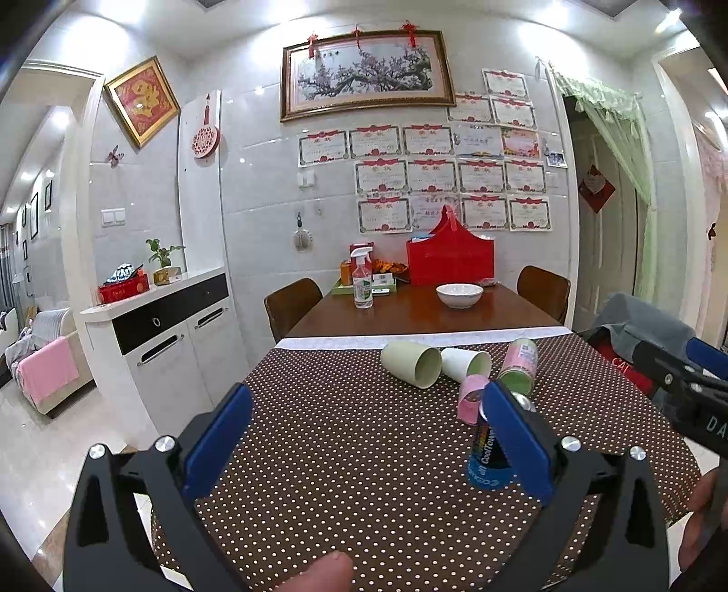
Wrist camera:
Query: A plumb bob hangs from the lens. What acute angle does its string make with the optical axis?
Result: 75 deg
